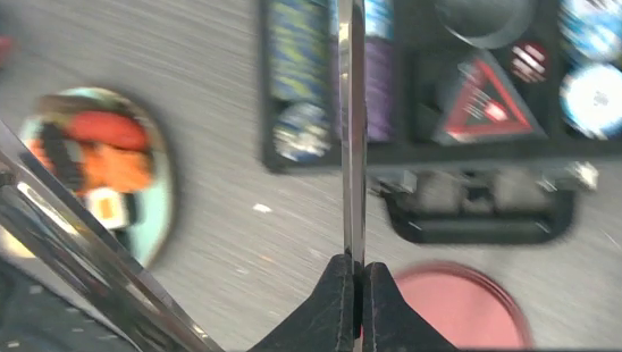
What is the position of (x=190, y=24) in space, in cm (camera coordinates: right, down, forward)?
(-11.1, -14.1, 48.8)

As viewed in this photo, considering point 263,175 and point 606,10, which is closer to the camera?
point 606,10

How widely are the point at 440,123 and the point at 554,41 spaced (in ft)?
0.29

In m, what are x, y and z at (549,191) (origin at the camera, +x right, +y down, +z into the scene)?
(0.177, 0.011, 0.346)

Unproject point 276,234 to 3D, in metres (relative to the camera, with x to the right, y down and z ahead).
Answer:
(-0.030, 0.054, 0.451)

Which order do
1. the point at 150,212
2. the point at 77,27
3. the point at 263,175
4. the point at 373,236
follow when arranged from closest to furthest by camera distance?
the point at 373,236
the point at 263,175
the point at 150,212
the point at 77,27

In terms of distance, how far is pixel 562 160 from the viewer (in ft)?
0.99

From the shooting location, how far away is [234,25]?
0.47 meters

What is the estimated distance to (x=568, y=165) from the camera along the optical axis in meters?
0.30

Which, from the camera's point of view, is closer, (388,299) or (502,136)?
(388,299)

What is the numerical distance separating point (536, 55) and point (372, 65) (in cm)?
10.9

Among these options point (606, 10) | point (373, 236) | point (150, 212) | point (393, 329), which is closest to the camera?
point (393, 329)

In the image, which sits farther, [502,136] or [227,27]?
[227,27]

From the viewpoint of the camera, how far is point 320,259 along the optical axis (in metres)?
0.43

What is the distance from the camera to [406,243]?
39.8 cm

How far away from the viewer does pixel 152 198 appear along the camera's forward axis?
486 millimetres

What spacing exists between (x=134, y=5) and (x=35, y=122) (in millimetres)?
151

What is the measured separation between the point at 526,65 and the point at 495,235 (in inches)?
4.82

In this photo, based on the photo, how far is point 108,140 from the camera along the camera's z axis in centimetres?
48.1

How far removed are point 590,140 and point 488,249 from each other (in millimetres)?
116

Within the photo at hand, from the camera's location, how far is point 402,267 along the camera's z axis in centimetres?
40.0

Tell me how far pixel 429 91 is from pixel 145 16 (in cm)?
30.8

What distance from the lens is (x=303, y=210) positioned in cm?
43.9
